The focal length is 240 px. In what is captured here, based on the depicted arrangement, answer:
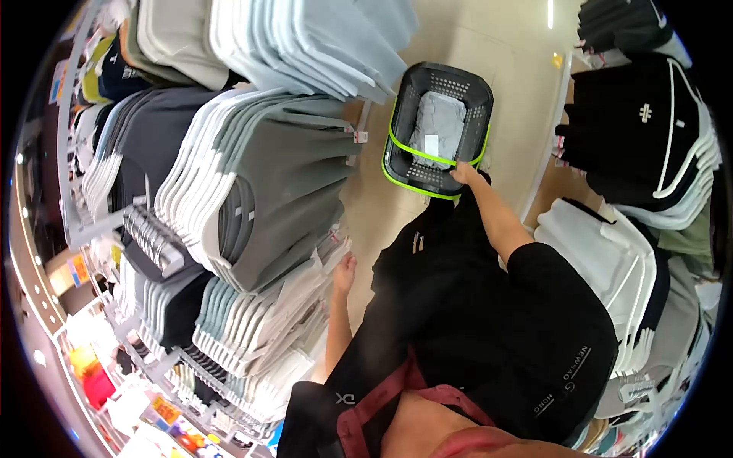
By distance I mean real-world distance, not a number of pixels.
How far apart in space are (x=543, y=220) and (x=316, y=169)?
2.967ft

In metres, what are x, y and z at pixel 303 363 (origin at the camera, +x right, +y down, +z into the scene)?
(-0.320, 0.652, 0.936)

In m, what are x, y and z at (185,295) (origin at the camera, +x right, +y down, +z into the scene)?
(-0.540, 0.203, 0.500)

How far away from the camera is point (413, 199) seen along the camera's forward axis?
1.441 m

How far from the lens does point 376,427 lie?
165mm

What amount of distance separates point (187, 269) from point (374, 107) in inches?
50.27

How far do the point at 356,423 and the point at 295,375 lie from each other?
0.943 meters

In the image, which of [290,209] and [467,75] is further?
[467,75]

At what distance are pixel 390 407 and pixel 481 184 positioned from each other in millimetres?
536

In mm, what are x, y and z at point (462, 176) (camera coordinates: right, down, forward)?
(264, -143, 640)

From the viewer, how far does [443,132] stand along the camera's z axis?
119.7 centimetres

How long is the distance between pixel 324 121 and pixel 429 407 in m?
0.556

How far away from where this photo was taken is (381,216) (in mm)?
1559

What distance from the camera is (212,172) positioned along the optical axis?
328 millimetres

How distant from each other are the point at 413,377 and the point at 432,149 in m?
1.163

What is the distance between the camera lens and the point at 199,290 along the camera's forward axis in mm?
543

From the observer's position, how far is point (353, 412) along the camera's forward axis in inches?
6.79

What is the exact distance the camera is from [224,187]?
0.328 meters

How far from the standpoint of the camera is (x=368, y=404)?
18.4 cm
